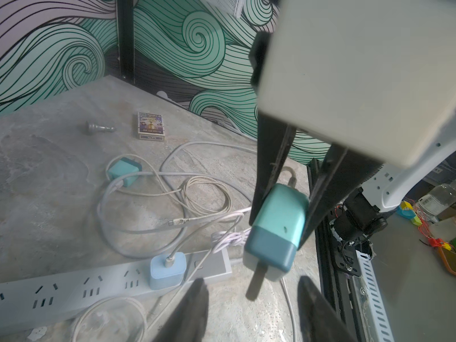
end effector to the power strip at column 26, row 304 axial: 0.068 m
Fingers up or down in cam image for the power strip at column 26, row 304: down
the power strip at column 26, row 304 left/right of gripper: left
